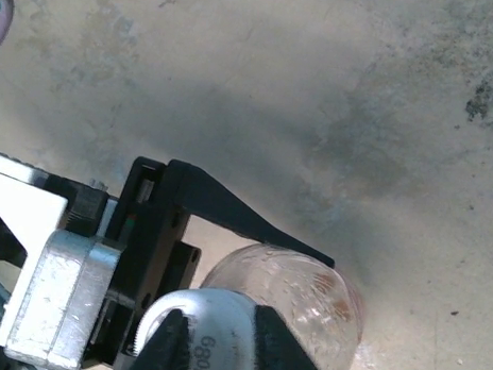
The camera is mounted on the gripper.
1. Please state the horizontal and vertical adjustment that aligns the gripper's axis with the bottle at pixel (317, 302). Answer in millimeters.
In the end effector's frame, pointing the fingers straight at the bottle at pixel (317, 302) calls for a shift of 39mm right and 48mm down.
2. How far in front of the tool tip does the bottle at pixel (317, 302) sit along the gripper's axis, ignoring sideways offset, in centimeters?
Around 6.0cm forward.
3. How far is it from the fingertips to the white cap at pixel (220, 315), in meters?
It's 0.004m.
